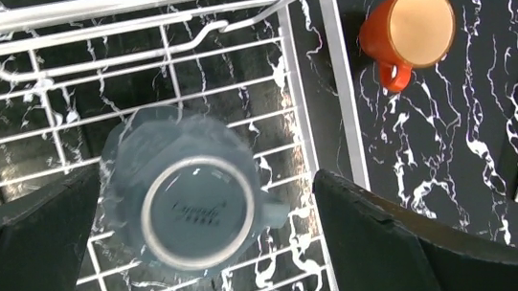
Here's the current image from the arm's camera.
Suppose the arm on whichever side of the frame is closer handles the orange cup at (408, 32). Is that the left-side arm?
no

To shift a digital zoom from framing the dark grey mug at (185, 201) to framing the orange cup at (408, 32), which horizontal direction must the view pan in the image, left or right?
right

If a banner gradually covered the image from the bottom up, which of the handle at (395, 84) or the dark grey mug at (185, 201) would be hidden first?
the dark grey mug

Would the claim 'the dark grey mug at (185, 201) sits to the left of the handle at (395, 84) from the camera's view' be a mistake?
no

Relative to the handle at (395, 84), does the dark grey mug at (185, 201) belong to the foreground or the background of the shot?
the foreground

